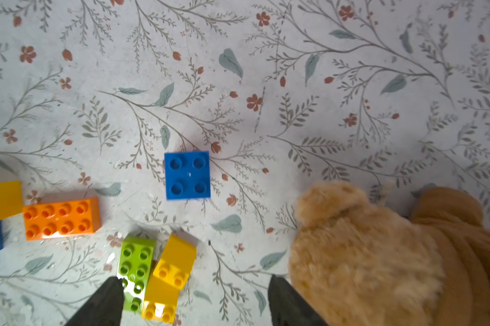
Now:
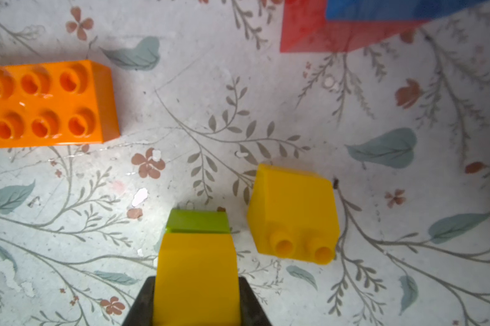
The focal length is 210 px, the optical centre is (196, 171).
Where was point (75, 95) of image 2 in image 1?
[82, 214]
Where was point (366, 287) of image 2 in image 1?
[238, 300]
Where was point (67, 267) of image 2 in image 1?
[66, 306]
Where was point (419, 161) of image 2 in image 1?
[245, 229]
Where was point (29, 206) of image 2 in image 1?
[47, 268]
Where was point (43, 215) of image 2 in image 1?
[55, 273]
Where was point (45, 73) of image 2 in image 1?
[69, 206]
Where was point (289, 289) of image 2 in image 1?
[196, 306]
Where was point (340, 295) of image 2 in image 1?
[225, 306]
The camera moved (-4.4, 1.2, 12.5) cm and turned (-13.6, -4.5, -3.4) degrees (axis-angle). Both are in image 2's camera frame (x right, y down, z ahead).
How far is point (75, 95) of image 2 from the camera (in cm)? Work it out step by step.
Match in image 1: (82, 214)
Lens distortion: small, but non-square pixels can throw off triangulation
Depth by eye ~ 8.7 cm
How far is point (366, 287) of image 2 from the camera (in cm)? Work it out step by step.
Match in image 1: (238, 300)
Lens distortion: small, but non-square pixels can throw off triangulation
Depth by eye ~ 12.7 cm
